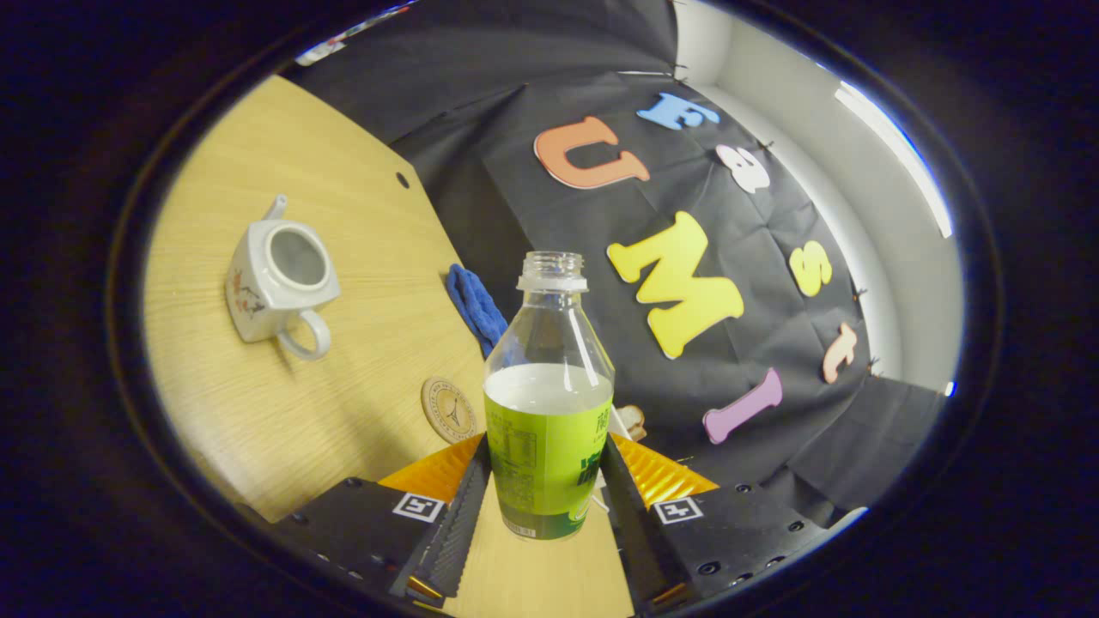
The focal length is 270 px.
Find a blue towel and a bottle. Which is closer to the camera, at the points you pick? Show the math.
Blue towel: at (486, 323), depth ~ 48.5 cm
Bottle: at (547, 366), depth ~ 11.2 cm
Comparison: 11.2 < 48.5
Answer: bottle
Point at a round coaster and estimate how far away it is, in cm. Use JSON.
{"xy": [448, 410], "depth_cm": 26.8}
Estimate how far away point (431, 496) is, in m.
0.073
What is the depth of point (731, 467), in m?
0.603
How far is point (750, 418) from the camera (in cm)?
61.4
